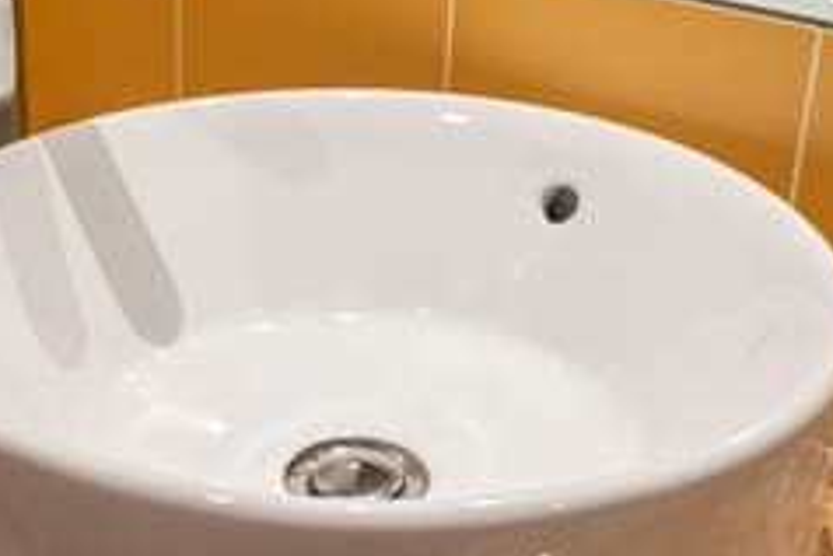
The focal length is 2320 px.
How far into the scene is pixel (222,330), counting from the camera, in millimeters? A rough figure will do.
Answer:
1145 mm.
Tell me the distance between the camera and the chrome drain cover at pixel (358,470). [millimeters] A rough figure will do.
Answer:
1040 mm.
In this picture, how far from the camera is pixel (579,57), in millimeters? A rough figure will do.
Answer:
1174 mm.
I'd like the distance from the camera to pixel (796,71). [millimeters] A rough figure will do.
Answer:
1098 mm.
So how far away from us is pixel (358,243) in this picture, in millimeters? A rough figure will do.
Answer:
1166 mm.
Compute the norm of the vector from pixel (579,57) to the chrome drain cover at pixel (358,470). [millimeters] A rough figure will do.
Answer:
263 mm.
